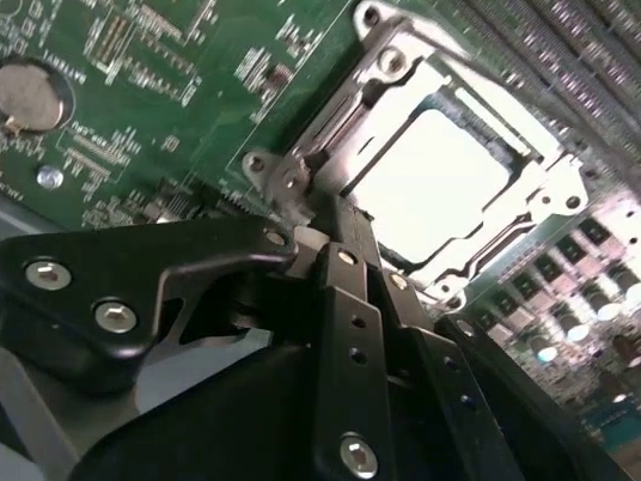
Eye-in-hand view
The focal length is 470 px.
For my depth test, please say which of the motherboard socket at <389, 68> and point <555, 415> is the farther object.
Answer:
motherboard socket at <389, 68>
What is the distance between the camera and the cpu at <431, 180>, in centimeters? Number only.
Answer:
15.4
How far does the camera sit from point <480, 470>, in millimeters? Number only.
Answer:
69
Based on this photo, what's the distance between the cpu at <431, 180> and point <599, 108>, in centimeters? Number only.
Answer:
5.6
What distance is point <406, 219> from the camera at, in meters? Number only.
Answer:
0.161
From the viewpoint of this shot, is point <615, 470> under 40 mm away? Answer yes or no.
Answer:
no
